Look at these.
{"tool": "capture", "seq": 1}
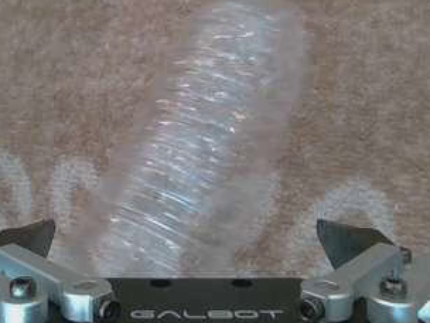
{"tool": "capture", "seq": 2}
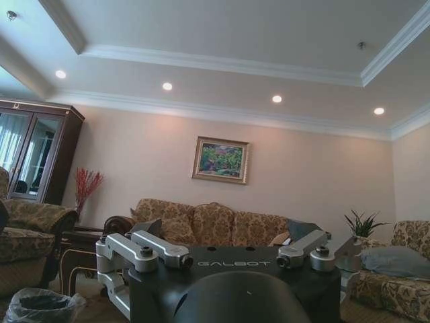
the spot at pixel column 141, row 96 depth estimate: 407.0 cm
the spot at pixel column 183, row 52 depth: 309.8 cm
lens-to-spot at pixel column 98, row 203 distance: 368.2 cm
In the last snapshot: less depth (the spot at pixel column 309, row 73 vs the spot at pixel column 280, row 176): The spot at pixel column 309, row 73
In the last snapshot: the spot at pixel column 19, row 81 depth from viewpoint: 357.7 cm
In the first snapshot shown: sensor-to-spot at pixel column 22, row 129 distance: 30.5 cm
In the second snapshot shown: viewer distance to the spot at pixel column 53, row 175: 344.6 cm
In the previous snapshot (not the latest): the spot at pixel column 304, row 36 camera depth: 29.5 cm
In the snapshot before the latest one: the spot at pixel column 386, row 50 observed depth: 28.4 cm
